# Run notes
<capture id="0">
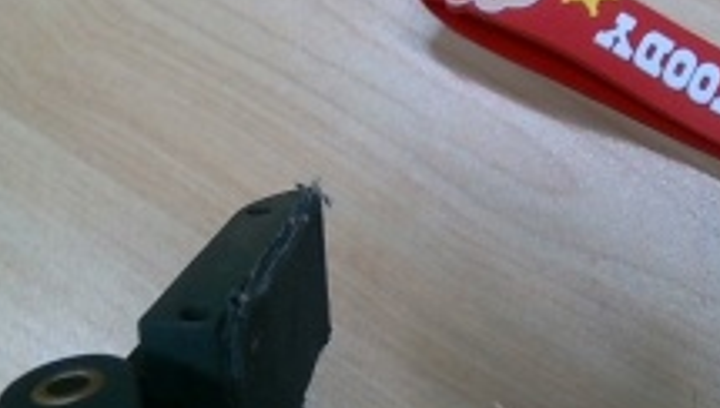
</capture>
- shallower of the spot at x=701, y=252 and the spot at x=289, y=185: the spot at x=701, y=252
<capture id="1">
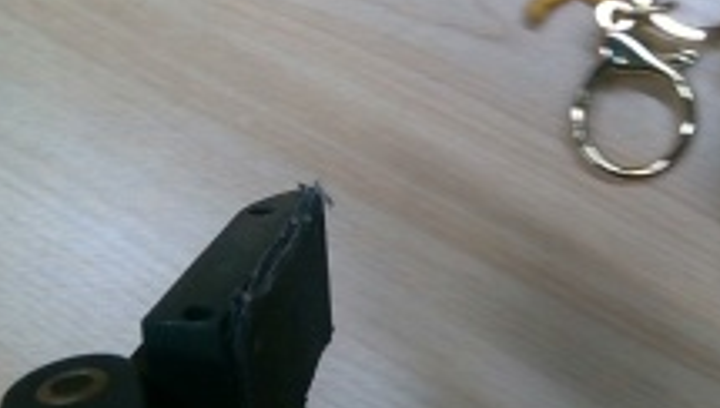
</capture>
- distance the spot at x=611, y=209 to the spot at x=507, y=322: 3cm
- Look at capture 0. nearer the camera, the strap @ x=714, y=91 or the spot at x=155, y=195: the strap @ x=714, y=91
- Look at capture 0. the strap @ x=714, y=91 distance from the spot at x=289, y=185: 8cm
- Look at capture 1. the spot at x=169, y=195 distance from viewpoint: 16cm
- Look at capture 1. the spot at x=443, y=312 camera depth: 14cm
